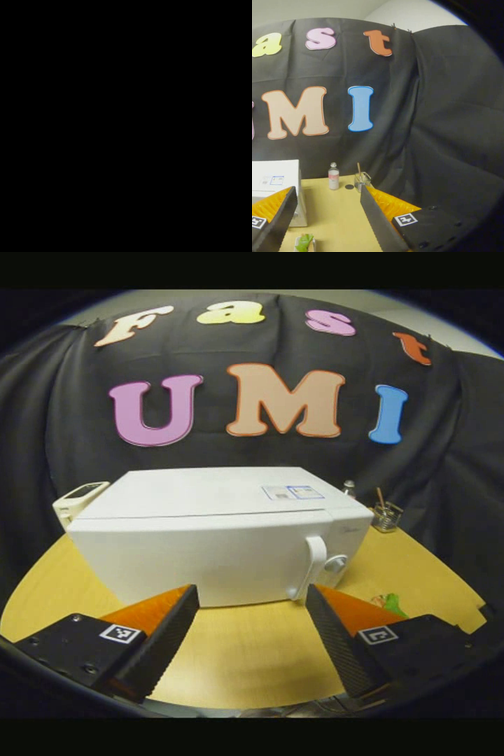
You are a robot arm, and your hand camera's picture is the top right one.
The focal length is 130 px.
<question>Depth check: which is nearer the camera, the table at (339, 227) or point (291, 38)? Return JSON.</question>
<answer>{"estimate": "table at (339, 227)"}</answer>
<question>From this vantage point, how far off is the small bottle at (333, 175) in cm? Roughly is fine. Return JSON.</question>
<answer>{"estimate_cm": 63}</answer>
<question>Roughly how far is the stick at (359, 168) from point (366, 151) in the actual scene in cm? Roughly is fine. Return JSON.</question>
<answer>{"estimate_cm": 15}</answer>
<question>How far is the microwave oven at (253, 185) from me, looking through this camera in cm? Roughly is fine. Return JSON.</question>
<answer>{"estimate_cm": 23}</answer>
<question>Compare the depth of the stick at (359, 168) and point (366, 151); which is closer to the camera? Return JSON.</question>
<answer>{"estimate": "stick at (359, 168)"}</answer>
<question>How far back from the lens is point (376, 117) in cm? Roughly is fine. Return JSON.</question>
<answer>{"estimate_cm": 83}</answer>
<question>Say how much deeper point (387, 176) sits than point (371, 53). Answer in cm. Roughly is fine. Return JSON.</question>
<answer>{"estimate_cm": 25}</answer>
